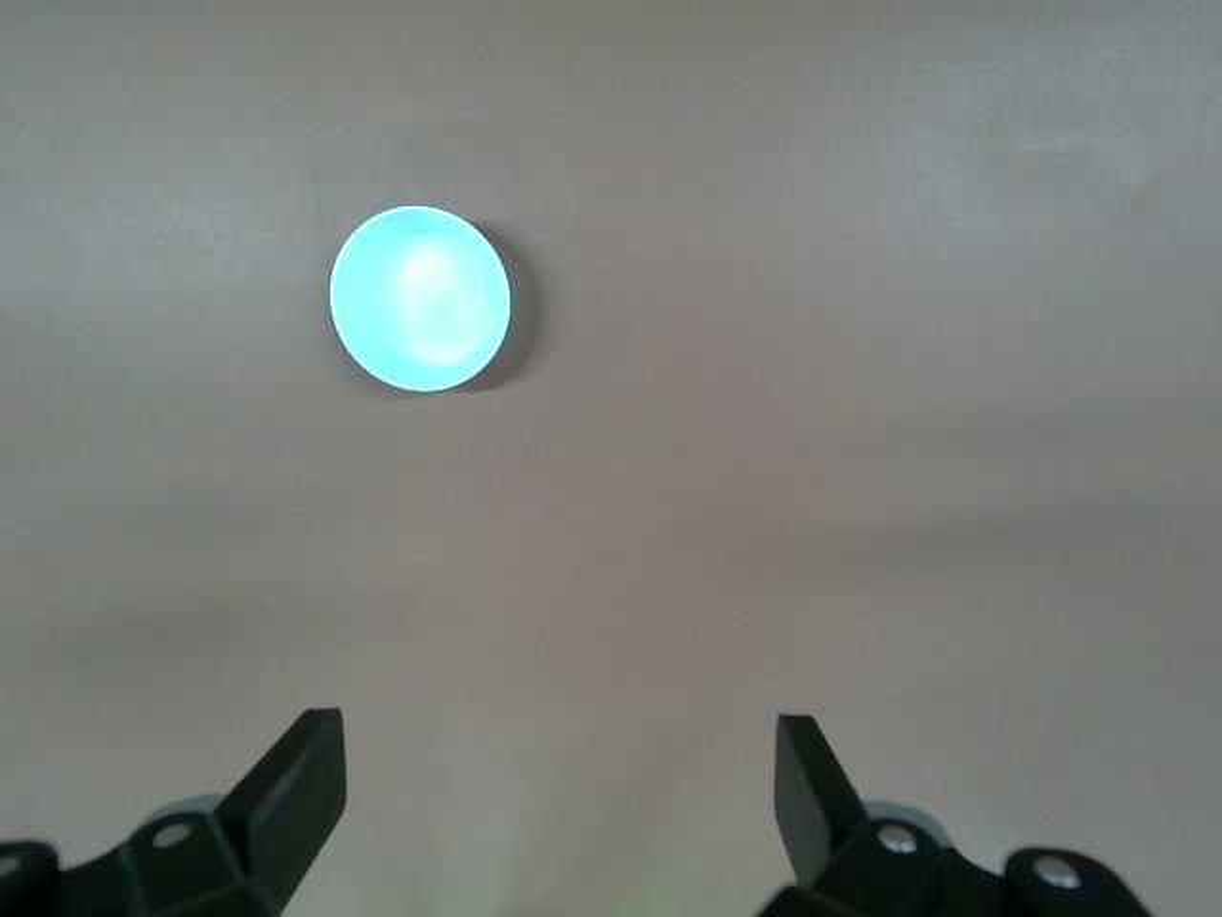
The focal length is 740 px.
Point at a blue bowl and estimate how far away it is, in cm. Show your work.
Position in the image: (417, 277)
Edge pixels: (420, 207), (420, 390)
Apparent size = 390 - 207 = 183 px
True size ≈ 12.2 cm
Depth = focal length × true size / apparent size = 740 × 12.2 / 183 = 49.3 cm
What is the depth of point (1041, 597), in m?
0.576
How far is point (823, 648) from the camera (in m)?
0.588
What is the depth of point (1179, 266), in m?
0.517
